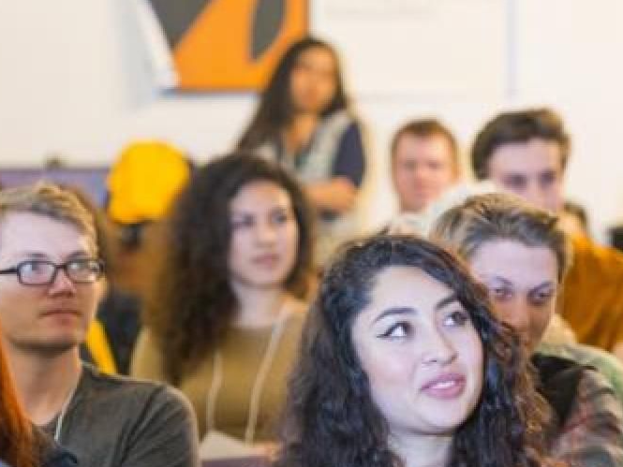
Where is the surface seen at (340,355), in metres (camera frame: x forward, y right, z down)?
(2.89, 0.04, 0.16)

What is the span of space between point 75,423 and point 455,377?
0.77 m

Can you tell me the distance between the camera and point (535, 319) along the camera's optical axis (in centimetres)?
359

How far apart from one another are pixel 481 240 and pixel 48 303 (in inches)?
27.5

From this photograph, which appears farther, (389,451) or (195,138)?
(195,138)

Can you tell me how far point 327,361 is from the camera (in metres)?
2.89

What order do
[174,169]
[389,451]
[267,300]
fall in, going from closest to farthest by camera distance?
[389,451] → [267,300] → [174,169]

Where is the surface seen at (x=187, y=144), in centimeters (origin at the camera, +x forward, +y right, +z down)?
(761, -42, -30)

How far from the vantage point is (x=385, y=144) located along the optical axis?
759 centimetres

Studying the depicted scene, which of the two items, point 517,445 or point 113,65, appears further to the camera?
point 113,65

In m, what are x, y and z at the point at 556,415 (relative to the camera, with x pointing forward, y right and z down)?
(3.46, 0.38, 0.28)

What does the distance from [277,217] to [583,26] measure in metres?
3.22

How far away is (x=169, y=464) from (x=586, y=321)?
1688 millimetres

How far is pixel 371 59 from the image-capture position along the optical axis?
7.53 meters

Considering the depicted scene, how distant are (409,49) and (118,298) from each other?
2510 millimetres

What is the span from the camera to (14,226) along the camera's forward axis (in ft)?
11.7

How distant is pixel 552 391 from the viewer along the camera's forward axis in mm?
3490

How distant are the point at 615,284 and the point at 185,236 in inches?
38.2

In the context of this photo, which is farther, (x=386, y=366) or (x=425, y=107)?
(x=425, y=107)

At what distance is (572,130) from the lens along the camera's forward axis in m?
7.56

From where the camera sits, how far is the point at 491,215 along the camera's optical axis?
362cm

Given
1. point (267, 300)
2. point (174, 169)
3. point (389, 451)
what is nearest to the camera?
point (389, 451)

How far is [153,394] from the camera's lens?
11.1 ft
